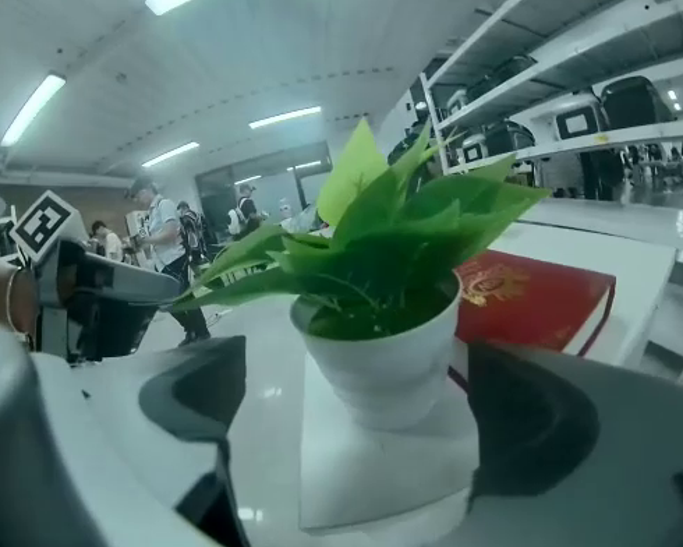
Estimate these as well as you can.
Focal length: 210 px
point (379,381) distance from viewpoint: 11 centimetres
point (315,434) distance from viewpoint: 15 centimetres
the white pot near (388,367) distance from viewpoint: 10 centimetres
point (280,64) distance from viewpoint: 180 centimetres
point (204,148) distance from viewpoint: 355 centimetres
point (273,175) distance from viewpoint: 458 centimetres
